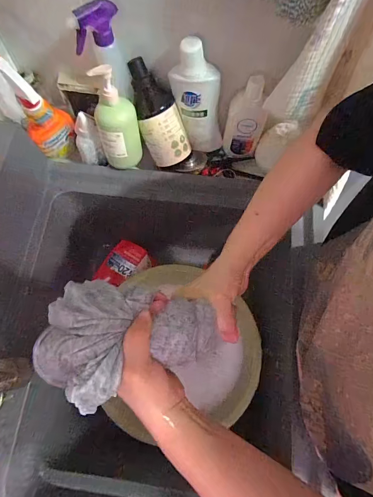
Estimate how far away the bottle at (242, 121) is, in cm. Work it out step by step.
Endpoints: (255, 74), (238, 158)
True span ≈ 17.0 cm
Span in pixels = √((255 - 238)² + (158 - 74)²) = 86 px
Focal length ≈ 300 px
Depth = focal length · true span / span in pixels = 300 · 17.0 / 86 = 59.3 cm
